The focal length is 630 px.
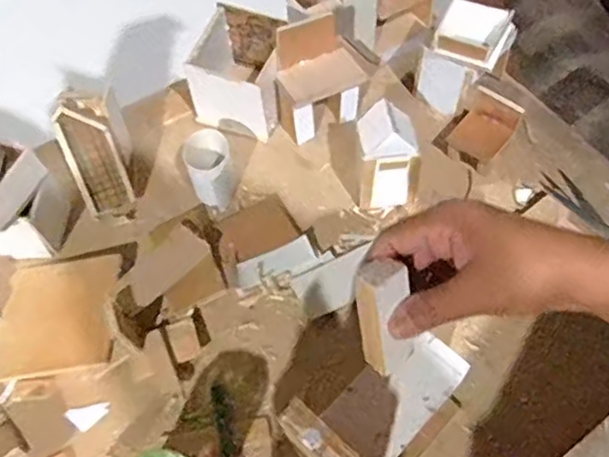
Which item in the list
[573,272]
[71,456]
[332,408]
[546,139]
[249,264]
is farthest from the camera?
[546,139]

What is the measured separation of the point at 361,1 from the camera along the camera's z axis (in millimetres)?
639

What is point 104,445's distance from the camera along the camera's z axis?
492 mm

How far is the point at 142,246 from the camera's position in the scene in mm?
577

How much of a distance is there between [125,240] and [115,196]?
0.043 m

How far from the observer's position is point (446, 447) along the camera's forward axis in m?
0.469

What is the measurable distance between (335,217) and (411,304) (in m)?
0.242

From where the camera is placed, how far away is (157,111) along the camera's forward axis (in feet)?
2.207

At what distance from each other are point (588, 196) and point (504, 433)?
23.4 cm

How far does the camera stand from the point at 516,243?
1.082 ft

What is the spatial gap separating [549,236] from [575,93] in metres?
1.467

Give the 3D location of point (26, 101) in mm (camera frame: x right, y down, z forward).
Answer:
(-473, -217, 1089)

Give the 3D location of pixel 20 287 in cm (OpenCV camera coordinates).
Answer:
(-24.6, 5.1, 56.6)

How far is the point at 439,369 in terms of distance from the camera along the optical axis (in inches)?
16.76

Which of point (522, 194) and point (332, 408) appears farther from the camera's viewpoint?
point (522, 194)

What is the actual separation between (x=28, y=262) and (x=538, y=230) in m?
0.450

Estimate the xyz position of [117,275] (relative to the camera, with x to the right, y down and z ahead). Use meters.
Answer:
(-0.160, 0.040, 0.553)

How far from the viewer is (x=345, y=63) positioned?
0.592m

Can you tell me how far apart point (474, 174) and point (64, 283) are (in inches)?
15.16

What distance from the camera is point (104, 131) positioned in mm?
569

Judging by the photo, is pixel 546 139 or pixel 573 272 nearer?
pixel 573 272

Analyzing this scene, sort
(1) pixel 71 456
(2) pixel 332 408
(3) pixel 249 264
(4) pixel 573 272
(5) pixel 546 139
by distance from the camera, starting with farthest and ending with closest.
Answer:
1. (5) pixel 546 139
2. (3) pixel 249 264
3. (1) pixel 71 456
4. (2) pixel 332 408
5. (4) pixel 573 272
